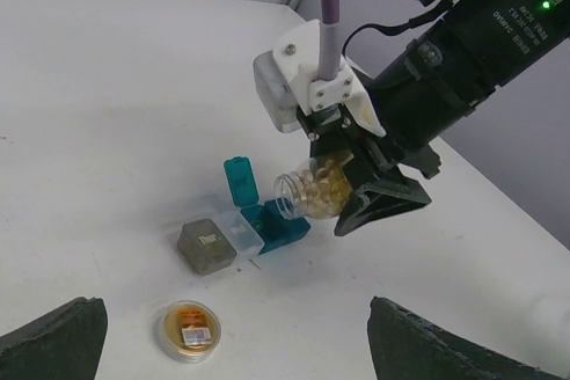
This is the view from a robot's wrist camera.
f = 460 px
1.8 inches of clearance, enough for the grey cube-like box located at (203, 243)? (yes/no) yes
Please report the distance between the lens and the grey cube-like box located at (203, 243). 0.325 metres
